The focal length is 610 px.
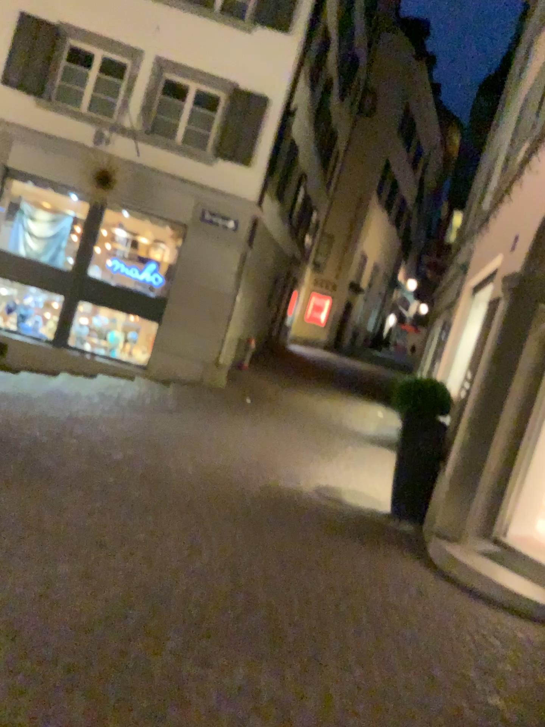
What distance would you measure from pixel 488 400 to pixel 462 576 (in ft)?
4.59

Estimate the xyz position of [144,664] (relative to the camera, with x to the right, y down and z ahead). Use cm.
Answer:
(-49, 119, 234)

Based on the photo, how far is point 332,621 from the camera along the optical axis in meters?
3.19

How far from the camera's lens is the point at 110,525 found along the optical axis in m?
3.85

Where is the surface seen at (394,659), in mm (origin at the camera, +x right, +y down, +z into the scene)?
(587, 1446, 2910)

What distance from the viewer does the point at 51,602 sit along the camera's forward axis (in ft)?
8.72

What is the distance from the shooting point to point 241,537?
14.0 ft

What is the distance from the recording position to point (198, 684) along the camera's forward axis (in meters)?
2.30

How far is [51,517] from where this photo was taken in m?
3.76

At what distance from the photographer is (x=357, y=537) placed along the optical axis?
16.3ft

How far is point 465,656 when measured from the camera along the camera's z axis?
316 cm

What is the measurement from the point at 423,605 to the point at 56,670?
2414mm

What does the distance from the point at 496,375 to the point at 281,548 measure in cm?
221

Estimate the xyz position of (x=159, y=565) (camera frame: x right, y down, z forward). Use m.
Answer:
(-0.63, 1.17, 3.39)

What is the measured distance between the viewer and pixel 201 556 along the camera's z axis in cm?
369
